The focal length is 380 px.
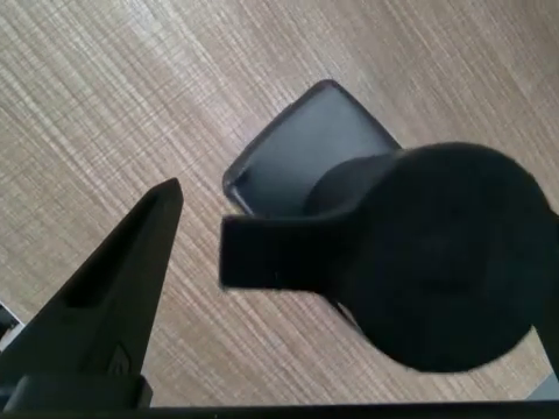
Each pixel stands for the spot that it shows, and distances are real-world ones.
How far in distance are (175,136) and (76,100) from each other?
0.044 meters

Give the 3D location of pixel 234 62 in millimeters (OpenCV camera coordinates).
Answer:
(-20, -67, 175)

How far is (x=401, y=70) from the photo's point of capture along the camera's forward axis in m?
0.183

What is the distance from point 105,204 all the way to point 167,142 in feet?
0.126

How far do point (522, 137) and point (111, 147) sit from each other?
0.202 meters

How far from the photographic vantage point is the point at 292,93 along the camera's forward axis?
18.1 centimetres

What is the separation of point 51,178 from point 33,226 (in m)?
0.022

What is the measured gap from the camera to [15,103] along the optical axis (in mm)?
165

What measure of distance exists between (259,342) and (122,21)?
0.157 metres

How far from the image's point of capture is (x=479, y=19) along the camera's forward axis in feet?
0.610

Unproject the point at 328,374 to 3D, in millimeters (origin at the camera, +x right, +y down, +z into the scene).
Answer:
(25, 81, 187)

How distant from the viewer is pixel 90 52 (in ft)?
0.550

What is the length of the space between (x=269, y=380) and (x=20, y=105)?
16.5cm

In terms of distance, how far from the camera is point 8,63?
16.4 centimetres

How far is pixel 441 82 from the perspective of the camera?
18.6 cm

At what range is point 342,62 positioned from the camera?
7.10 inches

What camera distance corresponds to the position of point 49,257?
171mm

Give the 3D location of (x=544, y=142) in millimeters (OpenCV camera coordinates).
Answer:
(140, -36, 194)
